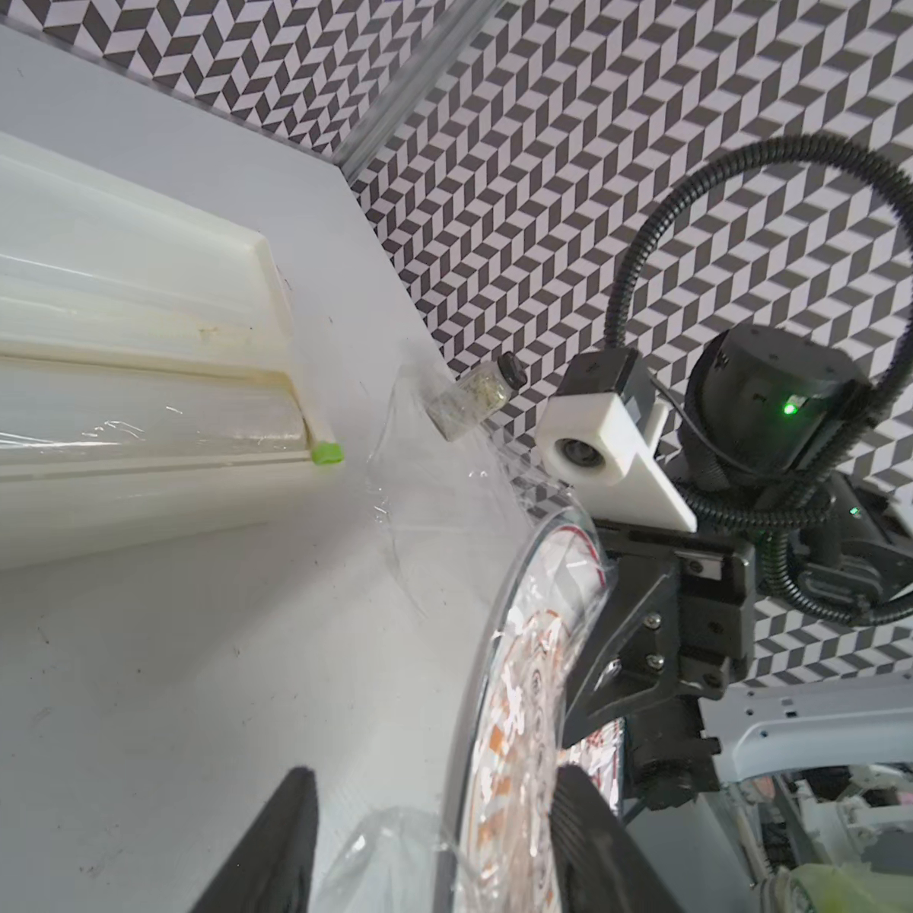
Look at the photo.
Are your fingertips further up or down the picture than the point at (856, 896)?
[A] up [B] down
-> A
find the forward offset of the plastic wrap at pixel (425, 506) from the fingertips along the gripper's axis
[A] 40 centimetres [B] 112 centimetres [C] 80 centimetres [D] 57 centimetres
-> A
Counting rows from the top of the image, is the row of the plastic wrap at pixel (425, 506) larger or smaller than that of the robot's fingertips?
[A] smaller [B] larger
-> A
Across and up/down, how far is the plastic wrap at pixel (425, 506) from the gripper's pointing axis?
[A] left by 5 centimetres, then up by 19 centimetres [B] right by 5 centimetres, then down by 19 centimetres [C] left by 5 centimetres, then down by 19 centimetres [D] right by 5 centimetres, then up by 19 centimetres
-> B
